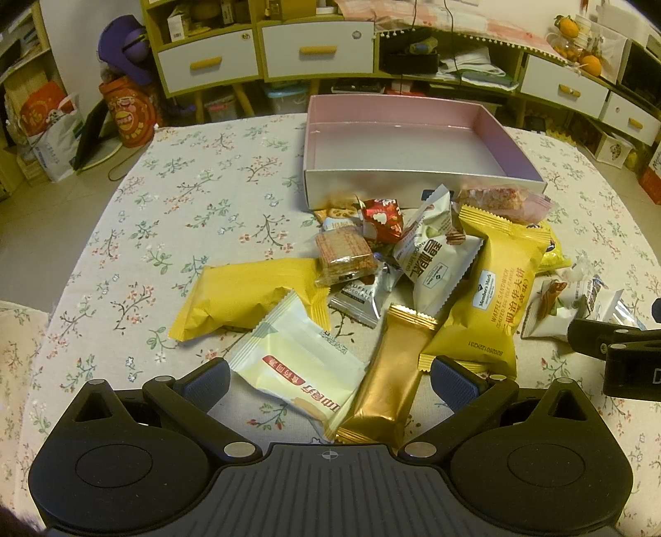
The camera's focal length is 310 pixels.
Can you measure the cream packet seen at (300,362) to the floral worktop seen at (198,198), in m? Just about 0.245 meters.
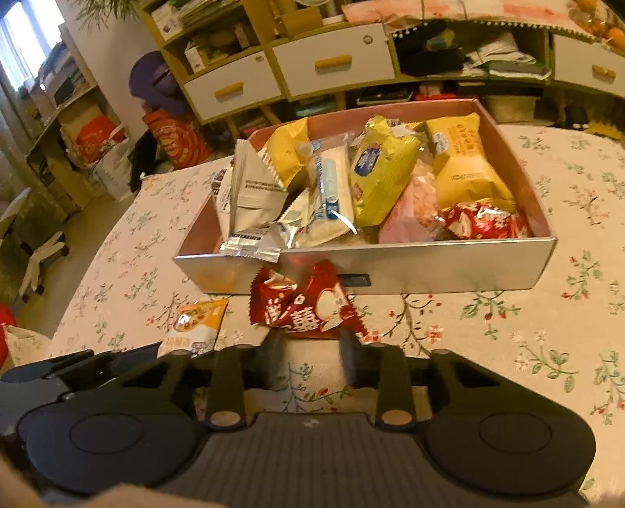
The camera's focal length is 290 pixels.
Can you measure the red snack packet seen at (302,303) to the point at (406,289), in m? Just about 0.065 meters.
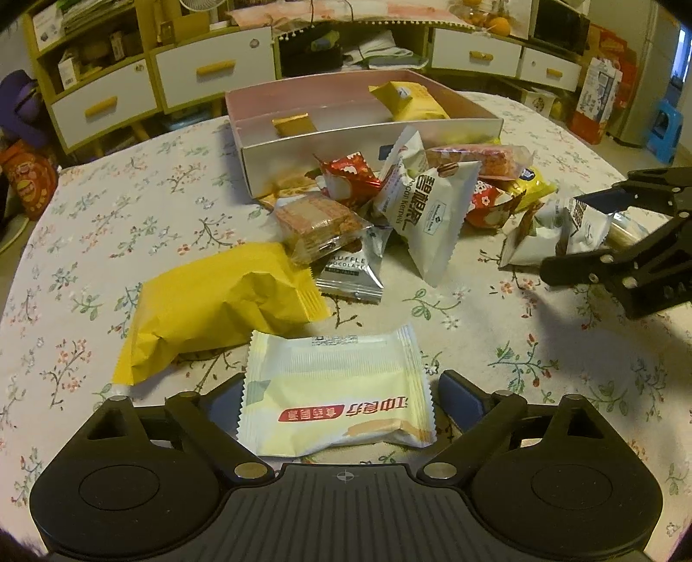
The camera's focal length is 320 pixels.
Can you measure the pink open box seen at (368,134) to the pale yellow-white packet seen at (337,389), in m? Just about 0.196 meters.
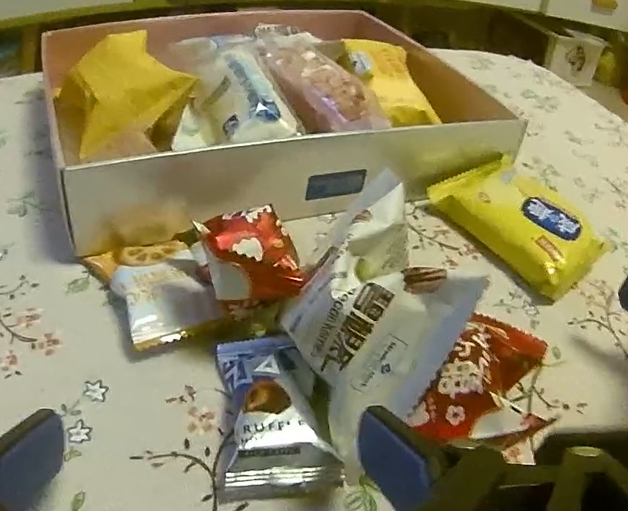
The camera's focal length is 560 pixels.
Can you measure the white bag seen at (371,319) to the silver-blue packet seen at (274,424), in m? Just about 0.046 meters.
